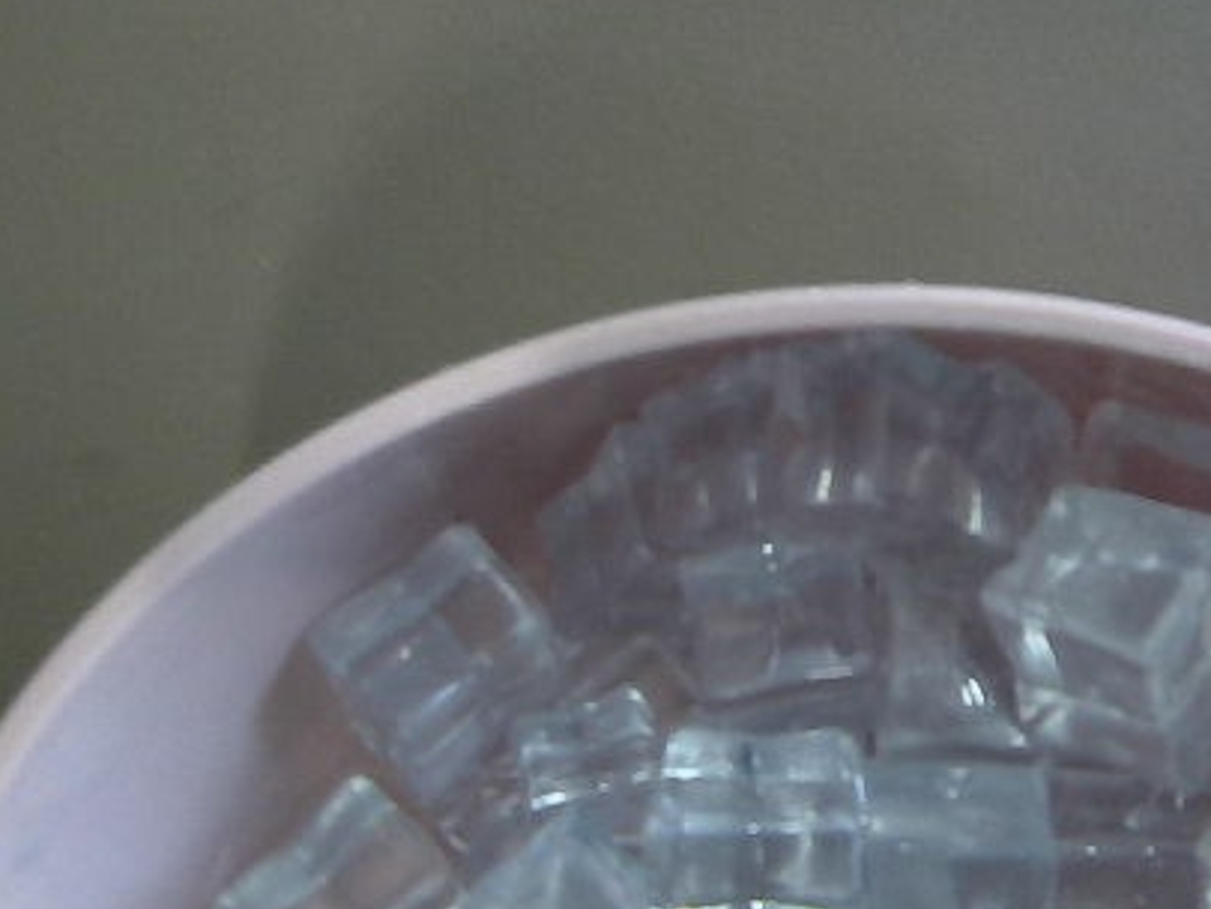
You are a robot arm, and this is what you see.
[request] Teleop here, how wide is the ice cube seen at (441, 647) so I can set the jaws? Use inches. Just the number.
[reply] 1.0
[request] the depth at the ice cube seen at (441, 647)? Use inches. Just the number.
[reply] 6.9
